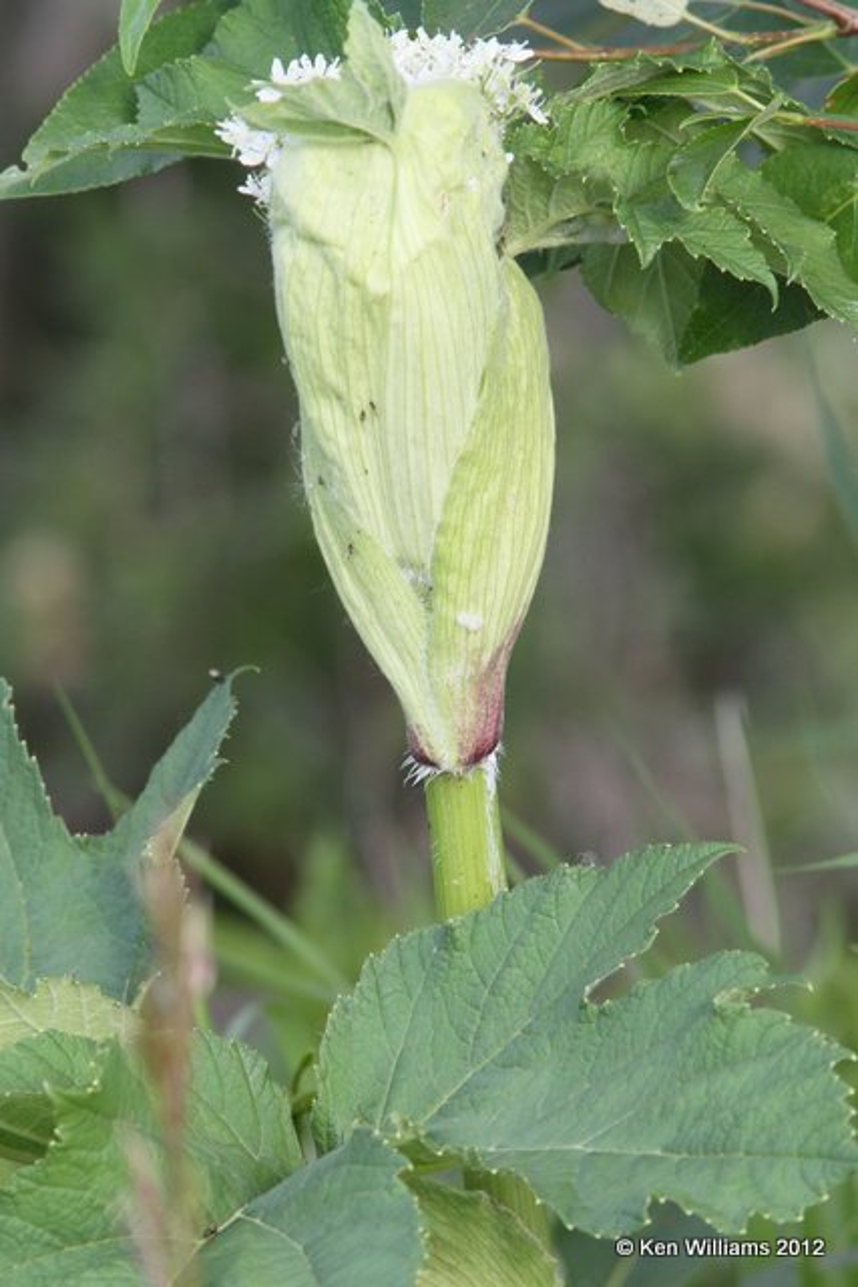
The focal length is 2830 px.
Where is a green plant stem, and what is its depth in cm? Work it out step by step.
Pixel: (463, 893)
Opposite edges: (451, 773), (543, 1243)
Size in the image = sqrt((543 - 451)^2 + (1243 - 773)^2) = 479 px
Actual size ≈ 9.8 cm
Distance = focal length * actual size / size in the image = 2830 * 9.8 / 479 = 57.9 cm
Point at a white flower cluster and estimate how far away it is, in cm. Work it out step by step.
Pixel: (412, 71)
Opposite edges: (216, 131), (529, 55)
Size in the image = sqrt((529 - 216)^2 + (131 - 55)^2) = 322 px
Actual size ≈ 6.3 cm
Distance = focal length * actual size / size in the image = 2830 * 6.3 / 322 = 55.4 cm
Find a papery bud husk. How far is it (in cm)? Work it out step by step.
Pixel: (414, 389)
Opposite edges: (360, 15), (463, 769)
Size in the image = sqrt((463 - 360)^2 + (769 - 15)^2) = 761 px
Actual size ≈ 14.9 cm
Distance = focal length * actual size / size in the image = 2830 * 14.9 / 761 = 55.4 cm
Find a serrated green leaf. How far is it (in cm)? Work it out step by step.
Pixel: (489, 982)
Opposite edges: (320, 1090), (718, 845)
Size in the image = sqrt((718 - 320)^2 + (1090 - 845)^2) = 467 px
Actual size ≈ 8.9 cm
Distance = focal length * actual size / size in the image = 2830 * 8.9 / 467 = 53.9 cm
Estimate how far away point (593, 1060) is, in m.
0.521
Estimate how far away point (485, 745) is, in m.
0.576
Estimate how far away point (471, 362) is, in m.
0.552
